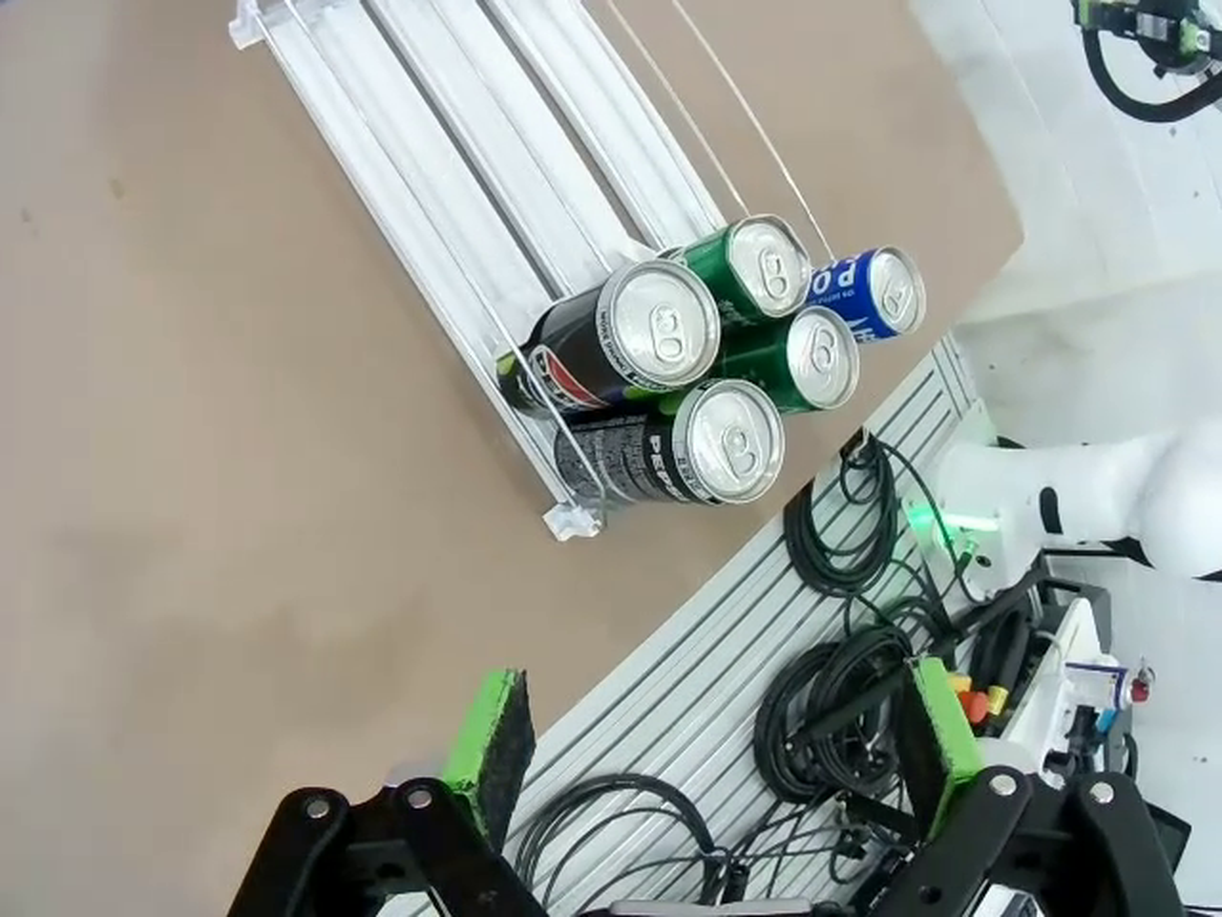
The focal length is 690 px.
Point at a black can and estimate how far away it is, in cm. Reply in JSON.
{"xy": [638, 335], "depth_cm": 27.3}
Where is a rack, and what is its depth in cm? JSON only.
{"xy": [451, 106], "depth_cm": 37.4}
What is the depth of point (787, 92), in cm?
51.7
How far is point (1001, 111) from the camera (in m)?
1.384
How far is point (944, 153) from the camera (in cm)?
62.9
